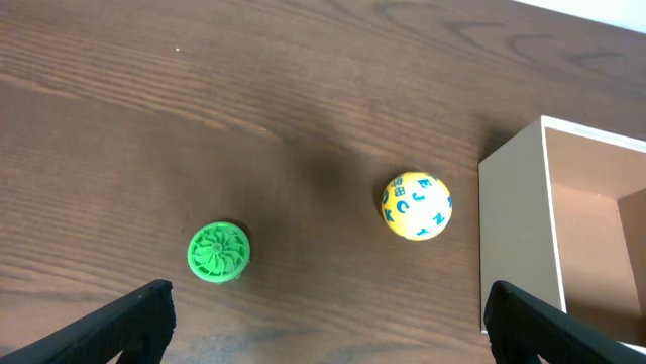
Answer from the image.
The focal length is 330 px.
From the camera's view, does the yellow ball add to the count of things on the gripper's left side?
No
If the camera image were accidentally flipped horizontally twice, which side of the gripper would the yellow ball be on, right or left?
Right
